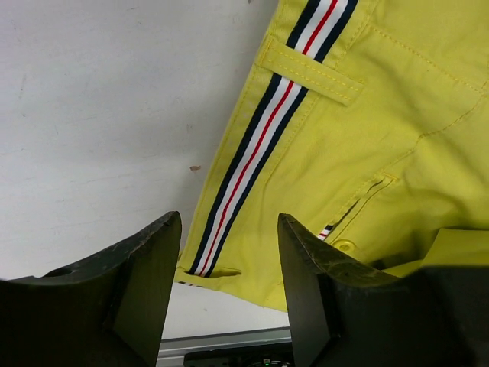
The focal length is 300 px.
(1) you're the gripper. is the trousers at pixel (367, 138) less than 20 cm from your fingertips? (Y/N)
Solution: Y
